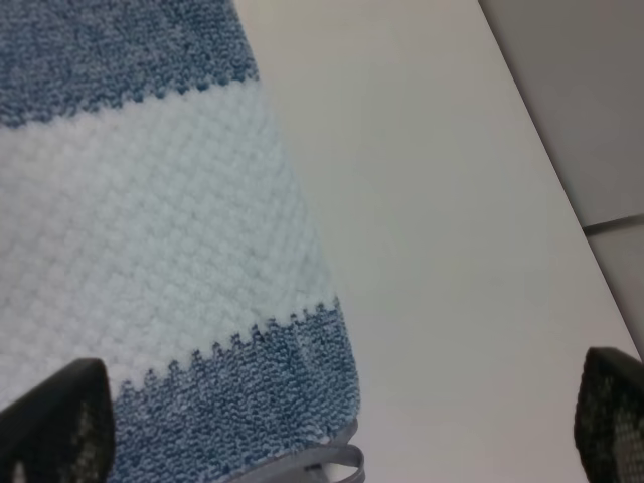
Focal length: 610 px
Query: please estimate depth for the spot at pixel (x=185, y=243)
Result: About 23.2 cm.
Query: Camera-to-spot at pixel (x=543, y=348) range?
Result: About 34.8 cm.
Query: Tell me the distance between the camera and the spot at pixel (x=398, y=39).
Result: About 33.2 cm.
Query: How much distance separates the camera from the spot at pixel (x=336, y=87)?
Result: About 30.4 cm.
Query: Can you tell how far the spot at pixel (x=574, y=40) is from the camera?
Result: About 34.6 cm.
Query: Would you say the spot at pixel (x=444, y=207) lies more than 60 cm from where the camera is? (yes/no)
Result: No.
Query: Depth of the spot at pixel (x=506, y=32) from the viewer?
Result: About 37.4 cm.
